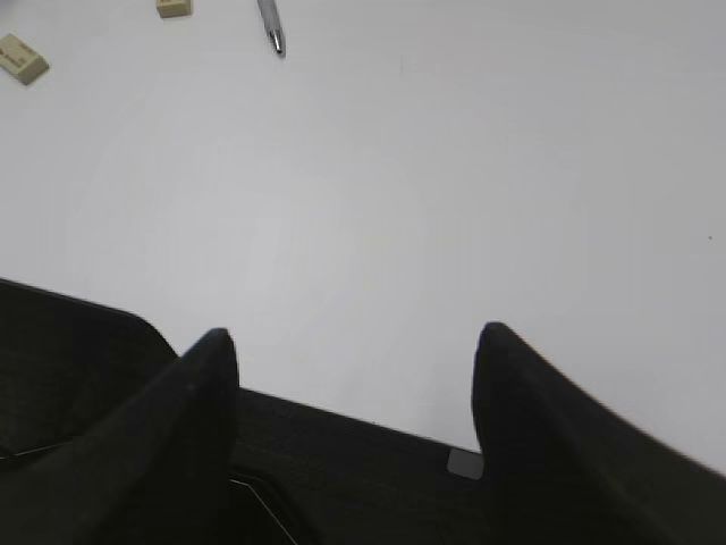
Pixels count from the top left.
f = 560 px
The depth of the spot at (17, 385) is 104.9 centimetres.
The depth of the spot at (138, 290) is 32.5 centimetres.
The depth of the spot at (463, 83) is 38.1 centimetres.
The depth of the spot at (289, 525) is 87.2 centimetres.
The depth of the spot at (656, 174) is 35.8 centimetres.
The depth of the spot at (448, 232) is 34.1 centimetres.
